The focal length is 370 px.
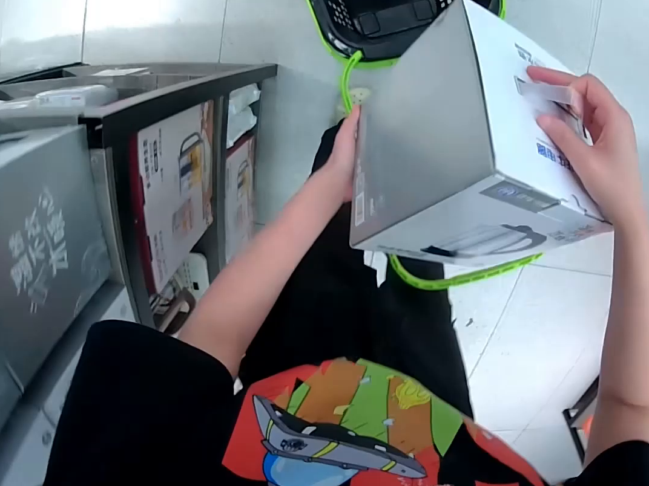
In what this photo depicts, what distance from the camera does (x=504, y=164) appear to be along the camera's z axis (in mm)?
206

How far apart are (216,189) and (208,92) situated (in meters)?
0.216

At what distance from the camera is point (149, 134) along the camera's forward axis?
1.499ft

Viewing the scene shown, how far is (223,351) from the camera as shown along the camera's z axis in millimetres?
322

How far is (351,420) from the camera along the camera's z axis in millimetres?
256

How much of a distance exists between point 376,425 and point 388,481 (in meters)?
0.068

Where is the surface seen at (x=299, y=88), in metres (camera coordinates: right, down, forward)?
(-0.085, -0.481, 1.089)

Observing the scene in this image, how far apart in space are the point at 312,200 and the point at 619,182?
0.302m

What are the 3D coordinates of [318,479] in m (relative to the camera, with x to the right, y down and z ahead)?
(-0.007, 0.138, 0.185)

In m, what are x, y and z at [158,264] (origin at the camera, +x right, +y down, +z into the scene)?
(-0.266, 0.034, 0.551)

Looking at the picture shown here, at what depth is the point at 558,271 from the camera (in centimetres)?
131.2

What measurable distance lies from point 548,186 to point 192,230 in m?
0.612

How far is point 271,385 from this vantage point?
0.898ft

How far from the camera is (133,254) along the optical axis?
0.452 meters

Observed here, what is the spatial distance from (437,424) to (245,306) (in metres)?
0.205

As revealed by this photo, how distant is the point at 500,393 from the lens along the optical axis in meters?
1.789

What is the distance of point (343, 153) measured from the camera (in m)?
0.424
